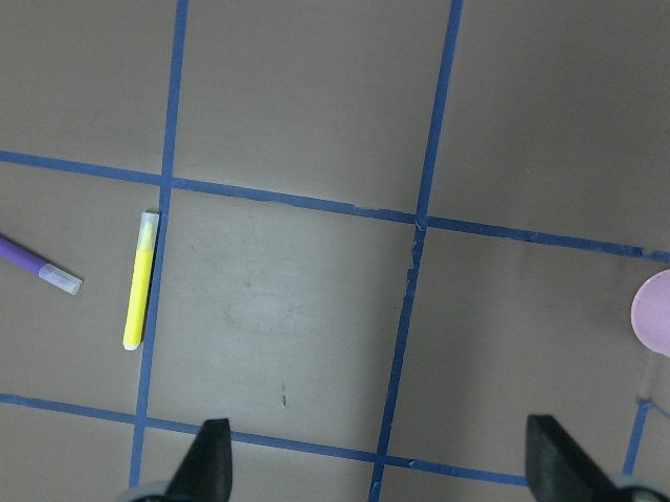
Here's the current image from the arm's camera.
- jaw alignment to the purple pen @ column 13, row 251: left 0.321 meters, up 0.025 meters
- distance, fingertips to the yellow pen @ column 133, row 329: 0.367 meters
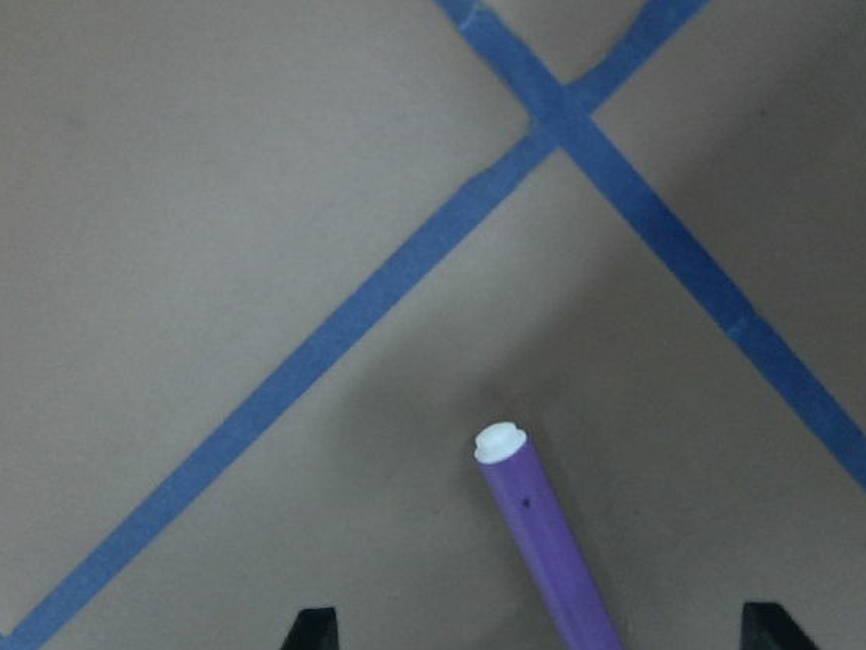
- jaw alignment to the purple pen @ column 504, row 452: left 0.006 meters, up 0.031 meters
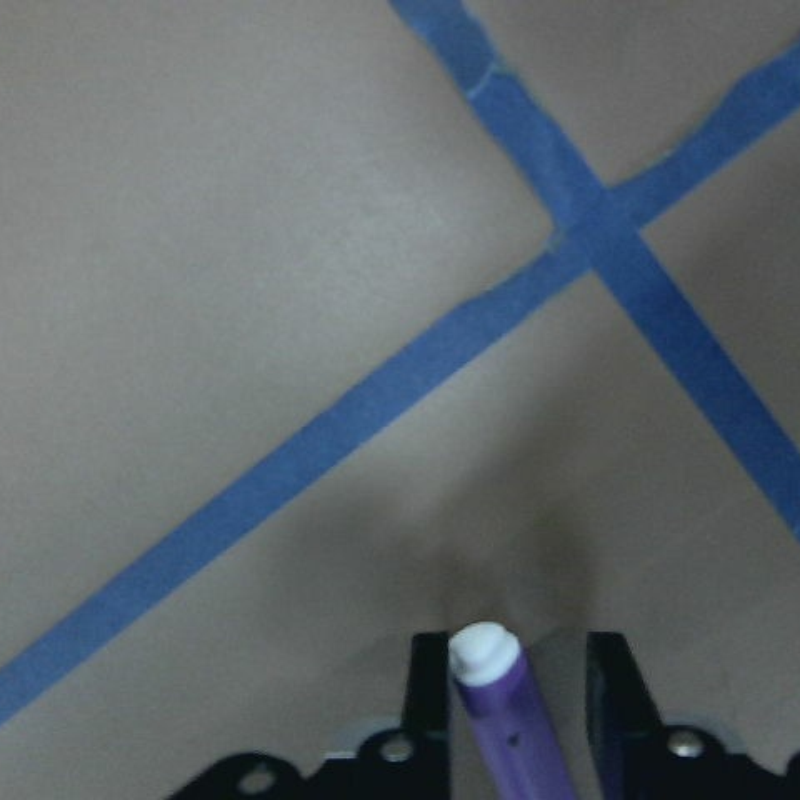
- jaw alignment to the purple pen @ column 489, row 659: left 0.006 meters, up 0.008 meters
